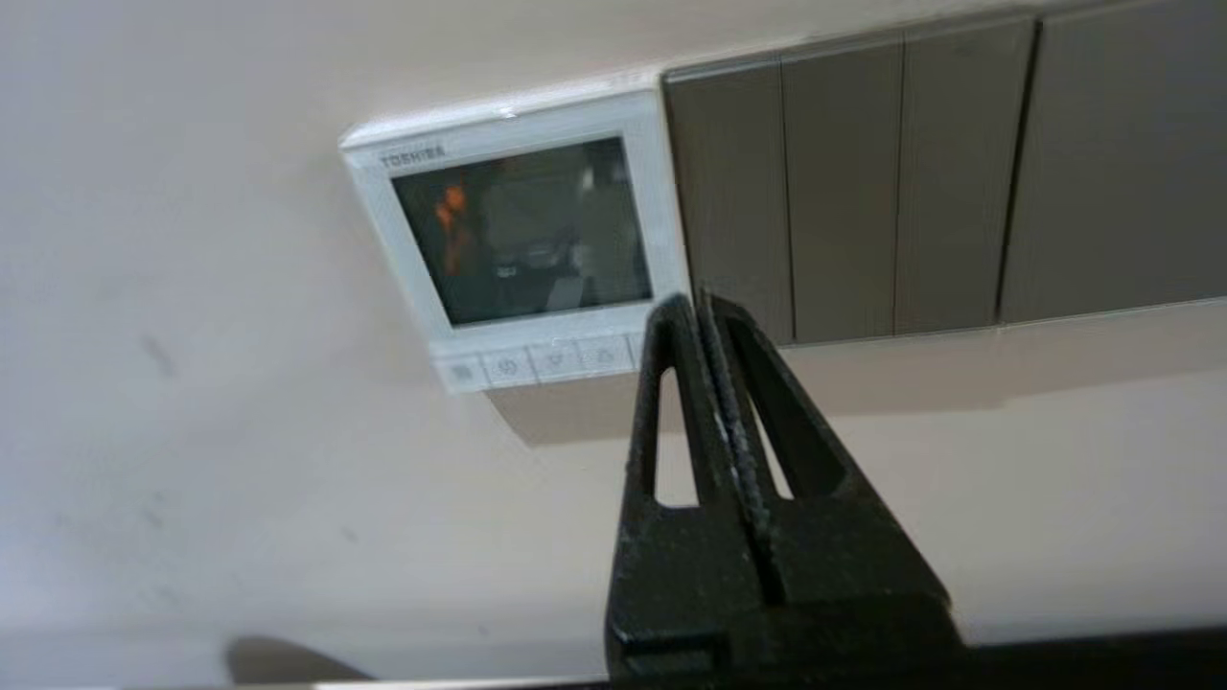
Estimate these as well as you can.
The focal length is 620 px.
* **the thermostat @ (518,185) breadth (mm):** 88
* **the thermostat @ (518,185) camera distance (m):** 0.17
